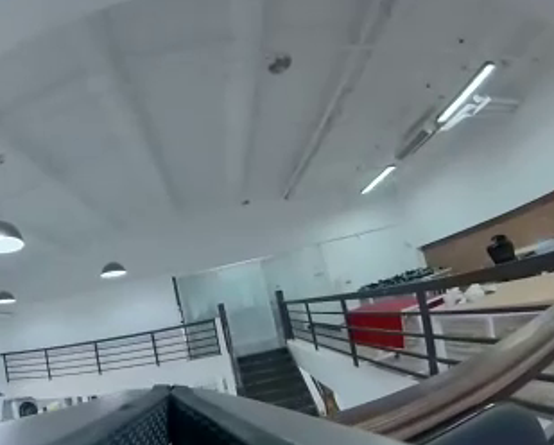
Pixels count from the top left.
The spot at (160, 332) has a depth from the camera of 18.0 feet.
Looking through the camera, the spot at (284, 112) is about 12.7 feet away.
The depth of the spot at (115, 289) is 18.2 feet.
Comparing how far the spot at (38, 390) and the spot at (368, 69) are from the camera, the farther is the spot at (38, 390).
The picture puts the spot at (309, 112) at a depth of 13.2 feet.
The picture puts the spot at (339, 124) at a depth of 14.4 feet.
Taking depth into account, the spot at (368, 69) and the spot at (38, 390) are 29.8 feet apart.
